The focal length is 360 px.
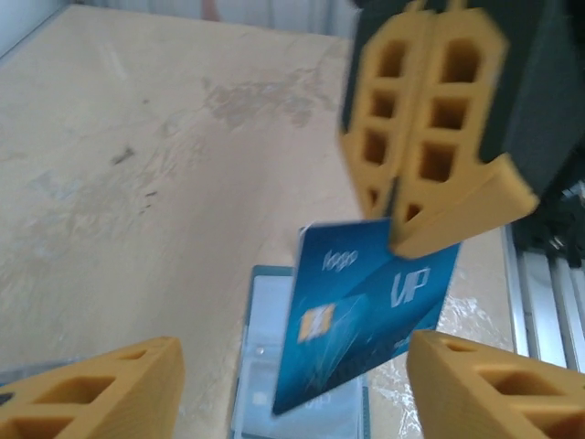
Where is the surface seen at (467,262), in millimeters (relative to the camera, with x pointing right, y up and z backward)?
(175, -45, -347)

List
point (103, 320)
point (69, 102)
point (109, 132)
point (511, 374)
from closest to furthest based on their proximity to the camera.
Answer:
1. point (511, 374)
2. point (103, 320)
3. point (109, 132)
4. point (69, 102)

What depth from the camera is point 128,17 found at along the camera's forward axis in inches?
23.98

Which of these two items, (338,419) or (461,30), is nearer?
(461,30)

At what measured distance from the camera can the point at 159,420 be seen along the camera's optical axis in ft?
0.26

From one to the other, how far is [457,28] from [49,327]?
1.212ft

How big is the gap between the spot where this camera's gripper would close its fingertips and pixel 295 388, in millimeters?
12

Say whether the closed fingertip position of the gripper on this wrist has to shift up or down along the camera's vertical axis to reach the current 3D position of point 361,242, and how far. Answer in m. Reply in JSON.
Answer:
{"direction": "up", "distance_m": 0.028}

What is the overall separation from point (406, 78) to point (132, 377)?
96 millimetres

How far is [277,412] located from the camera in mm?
95

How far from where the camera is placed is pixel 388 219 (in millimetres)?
99

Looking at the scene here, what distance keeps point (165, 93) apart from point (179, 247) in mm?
250

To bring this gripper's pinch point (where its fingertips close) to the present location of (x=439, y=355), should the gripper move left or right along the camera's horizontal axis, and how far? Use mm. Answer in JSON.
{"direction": "right", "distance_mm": 31}

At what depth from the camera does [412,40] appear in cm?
9.2

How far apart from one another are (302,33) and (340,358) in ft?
1.91

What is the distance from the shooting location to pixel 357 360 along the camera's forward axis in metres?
0.11

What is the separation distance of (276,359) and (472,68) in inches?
10.28

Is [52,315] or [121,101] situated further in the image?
[121,101]

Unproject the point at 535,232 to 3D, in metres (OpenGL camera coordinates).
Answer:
(0.246, -0.016, -0.353)

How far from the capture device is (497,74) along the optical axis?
0.08m

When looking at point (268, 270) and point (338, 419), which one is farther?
point (268, 270)

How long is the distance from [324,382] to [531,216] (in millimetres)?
353

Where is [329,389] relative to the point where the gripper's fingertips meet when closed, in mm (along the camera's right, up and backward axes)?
(11, -17, -12)

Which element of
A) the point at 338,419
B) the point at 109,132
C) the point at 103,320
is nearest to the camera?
the point at 338,419

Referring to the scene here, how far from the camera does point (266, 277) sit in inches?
13.13

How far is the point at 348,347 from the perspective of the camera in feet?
0.35

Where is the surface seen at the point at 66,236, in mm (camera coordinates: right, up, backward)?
(-230, -20, -365)
